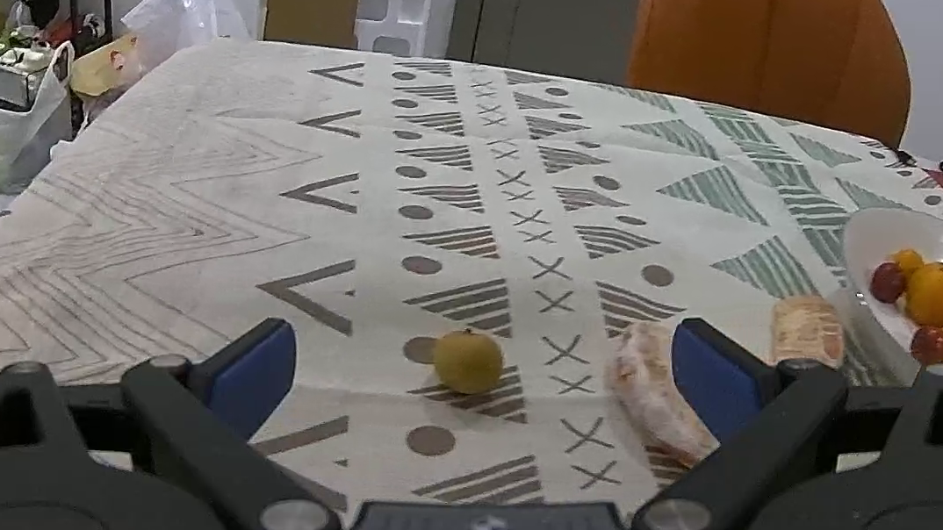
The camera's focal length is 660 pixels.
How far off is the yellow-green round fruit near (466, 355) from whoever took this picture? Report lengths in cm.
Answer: Approx. 24.9 centimeters.
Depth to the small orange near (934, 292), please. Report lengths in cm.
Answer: Approx. 32.3 centimeters.
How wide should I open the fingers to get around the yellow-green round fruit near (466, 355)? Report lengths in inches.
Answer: Approx. 1.1 inches.
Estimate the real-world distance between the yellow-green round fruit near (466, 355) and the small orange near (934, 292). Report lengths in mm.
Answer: Approx. 288 millimeters.
